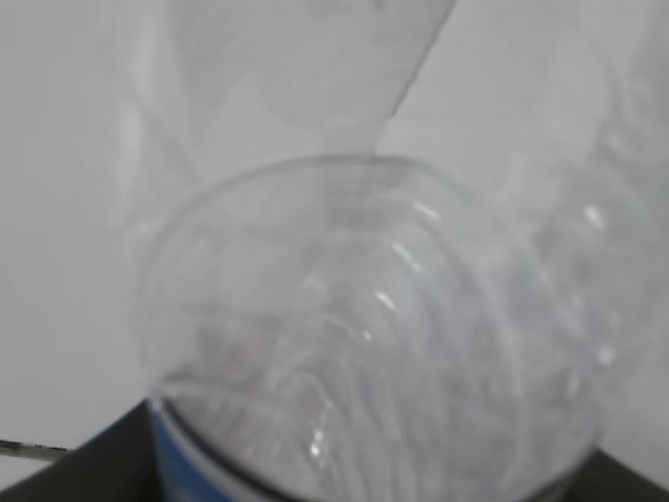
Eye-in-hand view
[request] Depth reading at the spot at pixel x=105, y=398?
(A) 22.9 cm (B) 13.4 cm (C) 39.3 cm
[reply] A
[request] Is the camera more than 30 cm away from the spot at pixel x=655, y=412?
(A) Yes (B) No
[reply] B
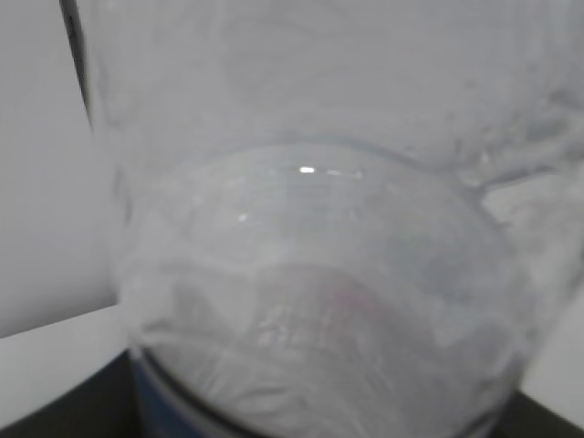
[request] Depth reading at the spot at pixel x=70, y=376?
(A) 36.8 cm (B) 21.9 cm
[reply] B
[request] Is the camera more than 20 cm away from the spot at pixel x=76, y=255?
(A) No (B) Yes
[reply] B
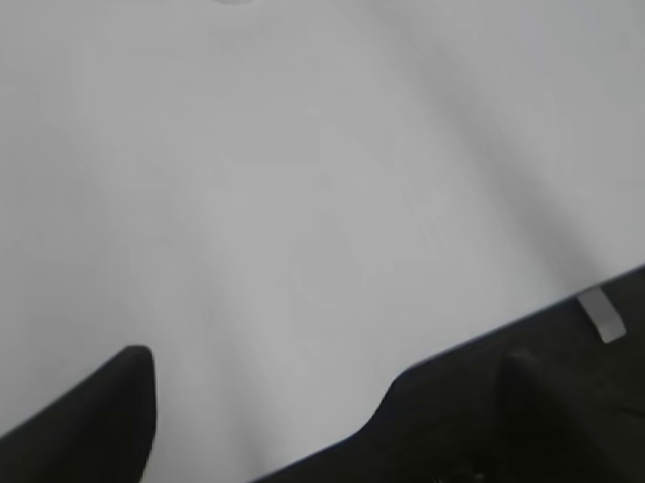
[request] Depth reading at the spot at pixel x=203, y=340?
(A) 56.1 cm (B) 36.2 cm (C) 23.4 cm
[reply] B
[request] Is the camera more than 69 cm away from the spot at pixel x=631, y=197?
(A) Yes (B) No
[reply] B
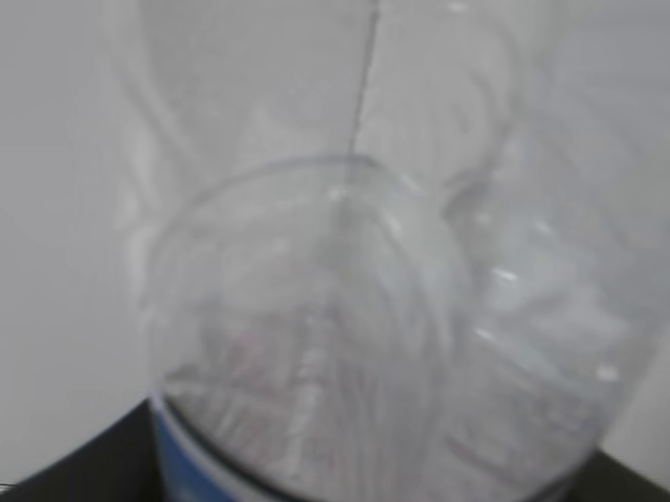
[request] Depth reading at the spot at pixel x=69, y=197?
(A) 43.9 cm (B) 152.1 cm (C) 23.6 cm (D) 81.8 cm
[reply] C
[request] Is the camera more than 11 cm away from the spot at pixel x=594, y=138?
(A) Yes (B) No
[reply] A
